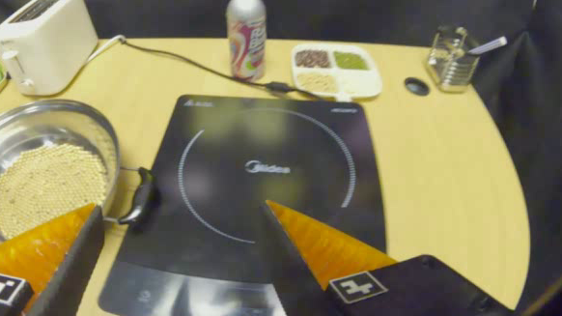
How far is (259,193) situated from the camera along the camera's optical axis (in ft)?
1.130

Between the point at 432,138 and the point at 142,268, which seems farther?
the point at 432,138

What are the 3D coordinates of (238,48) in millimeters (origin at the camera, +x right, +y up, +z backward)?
(-66, 204, -487)

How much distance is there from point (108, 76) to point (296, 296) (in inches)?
23.66

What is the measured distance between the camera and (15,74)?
1.336 feet

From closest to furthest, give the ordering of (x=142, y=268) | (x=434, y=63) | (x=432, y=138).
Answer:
(x=142, y=268) < (x=432, y=138) < (x=434, y=63)

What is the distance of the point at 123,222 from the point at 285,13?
63.4cm

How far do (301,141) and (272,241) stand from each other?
0.880ft

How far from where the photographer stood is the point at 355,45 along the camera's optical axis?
63.8cm

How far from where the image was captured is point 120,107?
1.569 ft

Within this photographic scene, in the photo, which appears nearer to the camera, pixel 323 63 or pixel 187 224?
pixel 187 224

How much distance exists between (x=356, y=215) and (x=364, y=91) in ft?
0.899

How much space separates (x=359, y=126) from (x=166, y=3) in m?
0.562

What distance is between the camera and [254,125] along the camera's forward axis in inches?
16.12

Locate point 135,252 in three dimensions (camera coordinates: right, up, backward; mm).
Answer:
(-135, -116, -282)

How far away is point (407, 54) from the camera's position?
62.2 centimetres

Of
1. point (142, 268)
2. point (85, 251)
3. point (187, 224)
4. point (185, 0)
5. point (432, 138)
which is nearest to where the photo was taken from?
point (85, 251)

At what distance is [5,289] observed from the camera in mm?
55

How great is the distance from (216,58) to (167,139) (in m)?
0.289

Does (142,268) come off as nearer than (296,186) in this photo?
Yes

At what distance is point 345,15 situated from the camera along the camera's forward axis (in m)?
0.685

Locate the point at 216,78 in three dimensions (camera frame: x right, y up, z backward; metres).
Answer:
(-0.116, 0.164, -0.548)

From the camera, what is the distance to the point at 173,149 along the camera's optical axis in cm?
37.6
